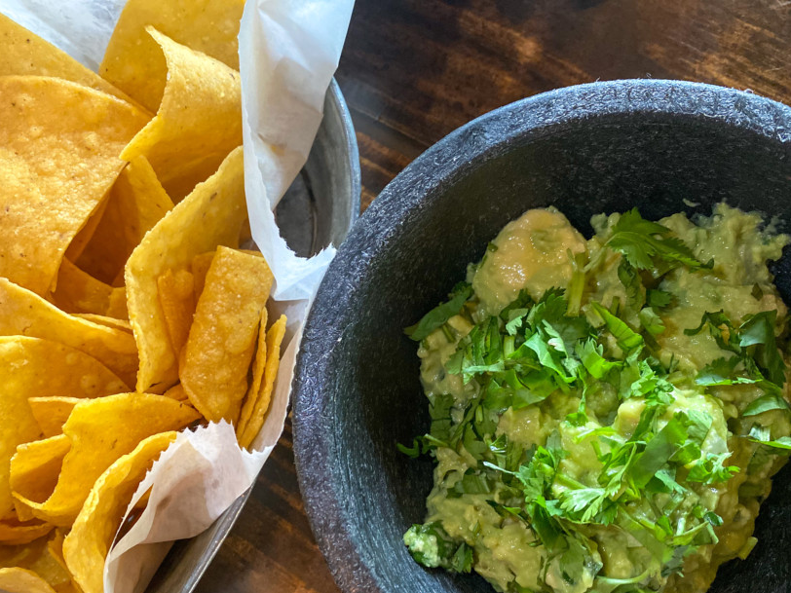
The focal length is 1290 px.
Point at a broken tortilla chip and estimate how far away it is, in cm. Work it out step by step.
Location: (178, 251)
Endpoints: (139, 389), (237, 148)
Span in the image = √((237 - 139)² + (389 - 148)²) = 260 px
Physical span ≈ 7.7 cm
Depth = focal length · physical span / span in the image = 1290 · 7.7 / 260 = 38.2 cm
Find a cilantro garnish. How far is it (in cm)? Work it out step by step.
Location: (651, 245)
Endpoints: (612, 228), (710, 268)
Span in the image = √((710 - 612)² + (268 - 228)²) = 106 px
Physical span ≈ 3.0 cm
Depth = focal length · physical span / span in the image = 1290 · 3.0 / 106 = 36.5 cm
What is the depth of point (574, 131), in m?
0.359
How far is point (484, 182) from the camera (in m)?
0.368
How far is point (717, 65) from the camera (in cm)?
42.0
